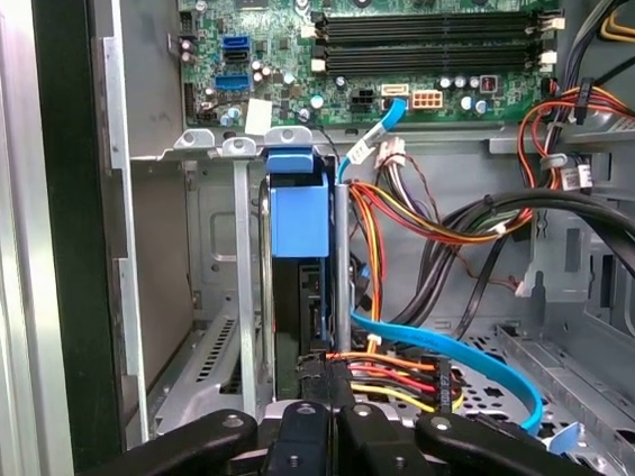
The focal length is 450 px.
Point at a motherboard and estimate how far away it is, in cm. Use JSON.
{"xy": [326, 27], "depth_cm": 28.5}
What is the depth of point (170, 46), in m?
0.28
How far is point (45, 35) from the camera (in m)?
0.15
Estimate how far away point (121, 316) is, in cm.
16.2
